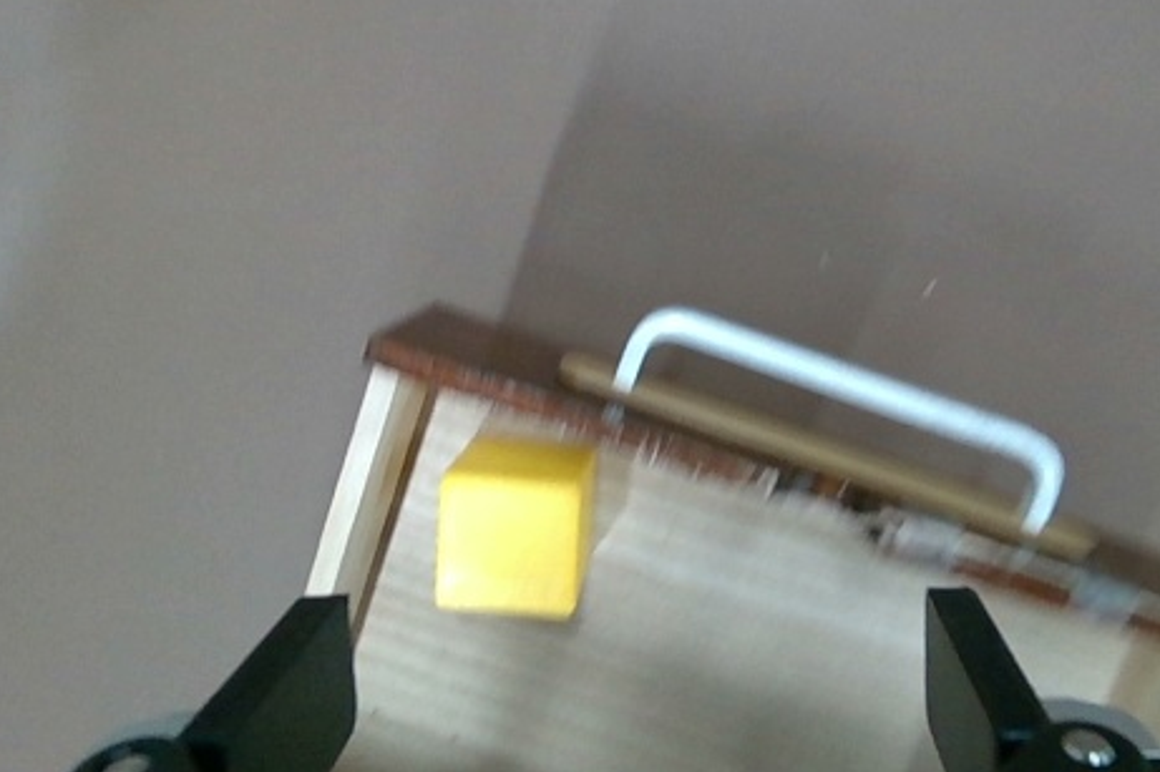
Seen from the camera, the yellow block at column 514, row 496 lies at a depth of 13.4 in.
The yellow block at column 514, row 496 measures 2.1 in across.
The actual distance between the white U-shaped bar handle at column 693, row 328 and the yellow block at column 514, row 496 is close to 3.4 in.
